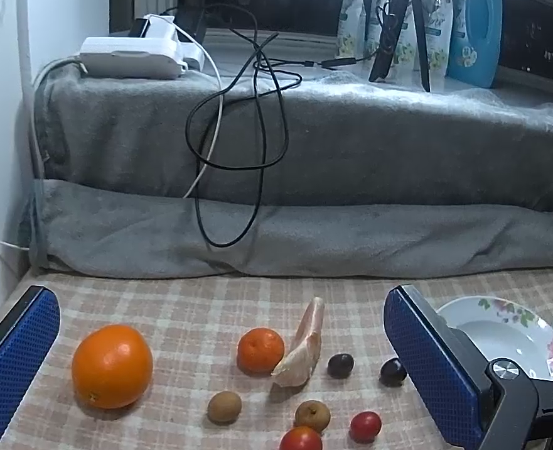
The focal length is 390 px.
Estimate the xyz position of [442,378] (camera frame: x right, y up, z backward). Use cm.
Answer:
(3.9, -3.6, -7.9)

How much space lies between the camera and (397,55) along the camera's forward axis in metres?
0.756

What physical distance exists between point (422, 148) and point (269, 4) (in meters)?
0.860

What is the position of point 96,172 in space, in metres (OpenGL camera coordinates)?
(-0.212, 0.059, -0.420)

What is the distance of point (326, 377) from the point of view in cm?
33.2

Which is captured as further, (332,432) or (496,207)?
(496,207)

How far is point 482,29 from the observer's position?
2.147ft

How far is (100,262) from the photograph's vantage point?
0.399m

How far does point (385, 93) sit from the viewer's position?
1.423 feet

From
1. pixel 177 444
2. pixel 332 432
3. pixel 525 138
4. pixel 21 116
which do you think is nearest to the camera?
pixel 177 444

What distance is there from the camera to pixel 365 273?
0.452 meters

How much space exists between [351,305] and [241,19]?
97.9 cm

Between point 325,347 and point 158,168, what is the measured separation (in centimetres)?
26.9

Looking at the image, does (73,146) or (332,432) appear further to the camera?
(73,146)

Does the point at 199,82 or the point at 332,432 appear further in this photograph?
the point at 199,82

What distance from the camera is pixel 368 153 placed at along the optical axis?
43.7 cm

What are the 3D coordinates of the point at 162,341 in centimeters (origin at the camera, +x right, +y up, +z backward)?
(-10.4, -11.2, -34.3)

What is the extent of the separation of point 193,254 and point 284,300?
0.113 meters

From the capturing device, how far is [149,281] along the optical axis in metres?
0.413

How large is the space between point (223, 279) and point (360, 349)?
0.560 feet

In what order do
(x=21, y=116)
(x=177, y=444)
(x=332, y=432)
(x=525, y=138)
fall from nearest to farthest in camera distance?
(x=177, y=444) → (x=332, y=432) → (x=21, y=116) → (x=525, y=138)

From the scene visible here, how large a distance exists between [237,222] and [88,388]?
24.1cm

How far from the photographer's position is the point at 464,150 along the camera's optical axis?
0.445 m
